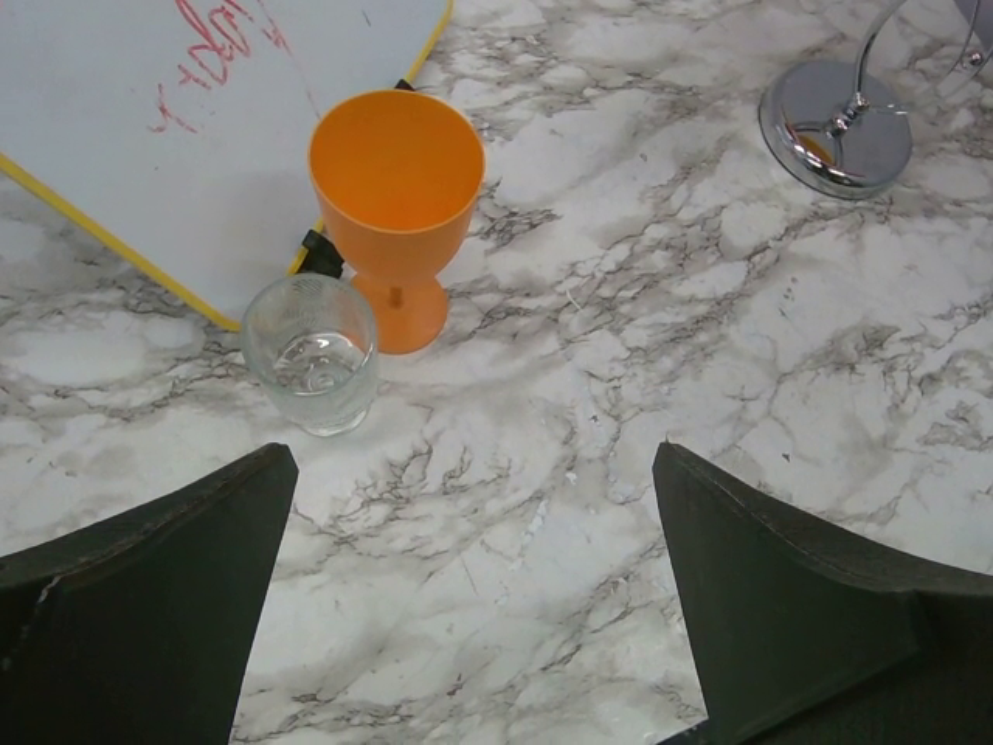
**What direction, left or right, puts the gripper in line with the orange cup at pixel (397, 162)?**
Left.

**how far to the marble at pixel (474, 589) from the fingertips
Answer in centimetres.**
About 27.1cm.

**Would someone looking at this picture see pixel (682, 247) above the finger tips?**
Yes.

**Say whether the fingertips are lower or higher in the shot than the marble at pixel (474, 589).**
Higher.

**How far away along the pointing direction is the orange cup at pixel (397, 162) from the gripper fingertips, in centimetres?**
About 22.8cm.

